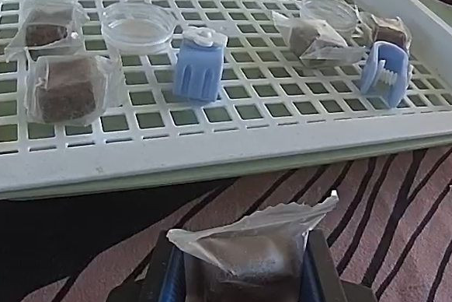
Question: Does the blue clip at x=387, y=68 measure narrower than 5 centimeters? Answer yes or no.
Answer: yes

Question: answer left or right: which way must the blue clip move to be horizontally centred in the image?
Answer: left

